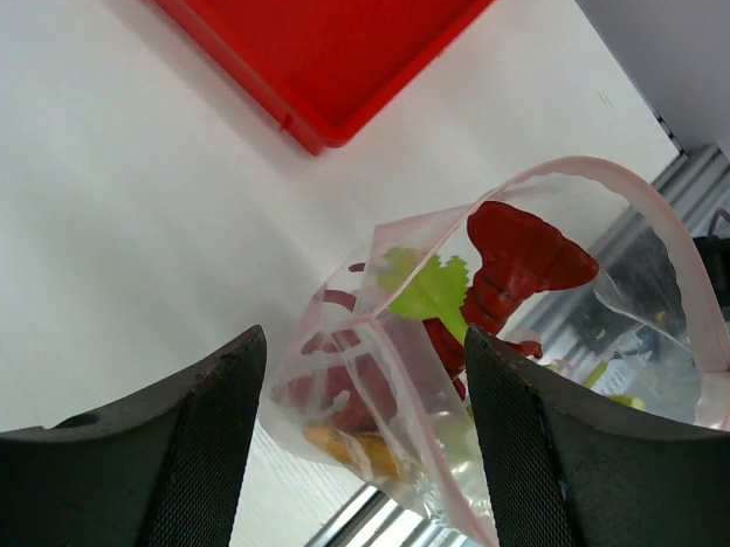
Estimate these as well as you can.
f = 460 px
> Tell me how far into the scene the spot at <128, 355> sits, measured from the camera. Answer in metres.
0.377
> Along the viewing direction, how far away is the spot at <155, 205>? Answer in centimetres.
40.5
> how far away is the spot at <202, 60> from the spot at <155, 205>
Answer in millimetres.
155
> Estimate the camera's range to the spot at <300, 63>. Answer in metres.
0.472
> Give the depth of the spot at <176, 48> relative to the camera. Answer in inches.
17.2
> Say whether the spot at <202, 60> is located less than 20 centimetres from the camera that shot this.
No
